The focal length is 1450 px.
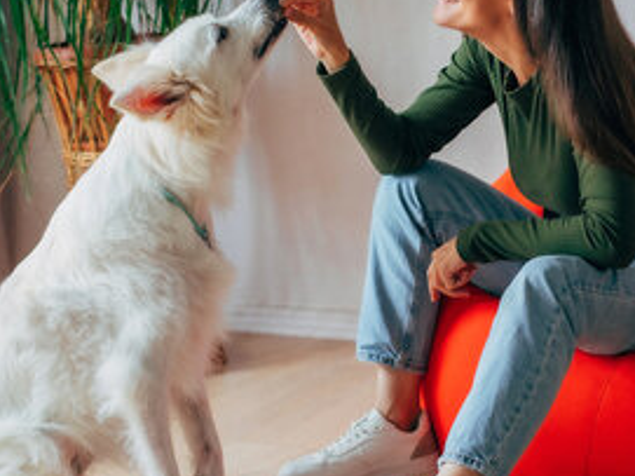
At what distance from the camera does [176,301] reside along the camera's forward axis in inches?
86.1

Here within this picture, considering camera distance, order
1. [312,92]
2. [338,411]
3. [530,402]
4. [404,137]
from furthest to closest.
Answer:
1. [312,92]
2. [338,411]
3. [404,137]
4. [530,402]

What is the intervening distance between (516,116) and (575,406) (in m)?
0.45

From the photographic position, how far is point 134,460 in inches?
86.4

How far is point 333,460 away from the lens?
2.39 meters

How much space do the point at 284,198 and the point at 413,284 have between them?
130 centimetres

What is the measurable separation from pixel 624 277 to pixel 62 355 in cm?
85

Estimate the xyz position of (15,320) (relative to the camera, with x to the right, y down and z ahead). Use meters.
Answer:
(-0.47, 0.13, 2.25)

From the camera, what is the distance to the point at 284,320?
3.61 m

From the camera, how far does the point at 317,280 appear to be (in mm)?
3566

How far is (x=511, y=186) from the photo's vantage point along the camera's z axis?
9.26 ft

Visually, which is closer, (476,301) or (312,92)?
(476,301)

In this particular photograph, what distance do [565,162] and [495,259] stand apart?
174 mm

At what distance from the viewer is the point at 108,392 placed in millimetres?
2179

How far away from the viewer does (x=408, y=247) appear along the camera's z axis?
7.57 feet

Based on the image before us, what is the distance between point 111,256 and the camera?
2.19 metres

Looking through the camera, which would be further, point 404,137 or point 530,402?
point 404,137

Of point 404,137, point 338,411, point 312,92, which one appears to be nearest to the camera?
point 404,137

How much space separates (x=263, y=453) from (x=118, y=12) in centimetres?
109

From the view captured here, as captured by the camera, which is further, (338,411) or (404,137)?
(338,411)

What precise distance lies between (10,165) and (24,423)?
169 cm

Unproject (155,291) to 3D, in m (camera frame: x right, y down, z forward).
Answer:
(-0.24, 0.08, 2.18)

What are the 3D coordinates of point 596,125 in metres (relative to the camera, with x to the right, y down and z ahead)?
(0.38, -0.15, 1.96)
